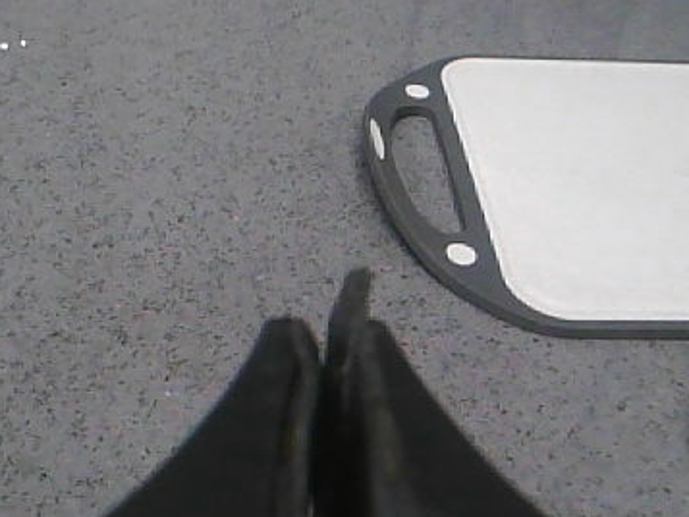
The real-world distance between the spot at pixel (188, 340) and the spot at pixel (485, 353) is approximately 133 mm.
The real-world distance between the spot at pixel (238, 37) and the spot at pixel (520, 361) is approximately 311 mm.
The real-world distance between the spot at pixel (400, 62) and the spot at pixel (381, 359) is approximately 526 mm.
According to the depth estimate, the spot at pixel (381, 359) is 110 mm from the camera.
